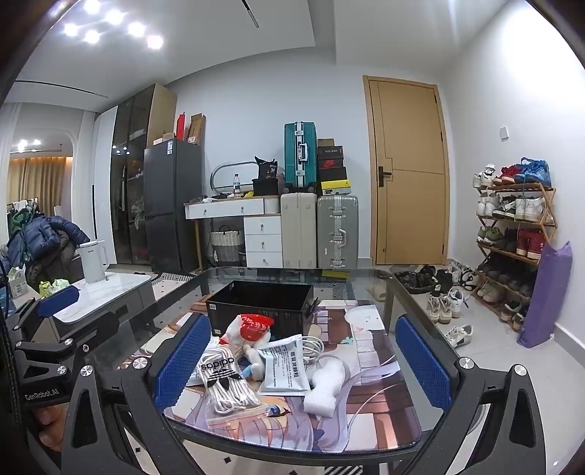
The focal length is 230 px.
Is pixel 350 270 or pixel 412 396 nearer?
pixel 412 396

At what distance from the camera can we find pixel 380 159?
211.6 cm

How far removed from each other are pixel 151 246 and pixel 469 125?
142.48 inches

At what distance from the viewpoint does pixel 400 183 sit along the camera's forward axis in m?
2.143

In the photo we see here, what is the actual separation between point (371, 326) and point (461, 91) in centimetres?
260.4

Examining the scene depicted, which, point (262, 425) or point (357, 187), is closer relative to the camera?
point (262, 425)

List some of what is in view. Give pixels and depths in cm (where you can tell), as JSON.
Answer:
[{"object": "counter", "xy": [409, 292]}, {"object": "black box", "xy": [259, 298], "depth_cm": 45.6}]

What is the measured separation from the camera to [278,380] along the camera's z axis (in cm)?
25.7

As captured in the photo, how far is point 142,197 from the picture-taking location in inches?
81.84

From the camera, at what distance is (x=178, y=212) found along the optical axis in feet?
6.592

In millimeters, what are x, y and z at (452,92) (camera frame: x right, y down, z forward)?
(1681, -1807, 1617)

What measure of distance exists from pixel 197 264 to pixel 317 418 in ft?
7.911

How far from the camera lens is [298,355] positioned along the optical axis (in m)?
0.275

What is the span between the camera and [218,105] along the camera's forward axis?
2.170m

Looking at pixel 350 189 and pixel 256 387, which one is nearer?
pixel 256 387

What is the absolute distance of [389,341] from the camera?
35.9 centimetres

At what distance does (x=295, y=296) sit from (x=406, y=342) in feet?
1.166

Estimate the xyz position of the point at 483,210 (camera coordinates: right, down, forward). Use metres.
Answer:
(1.282, -0.303, 1.200)
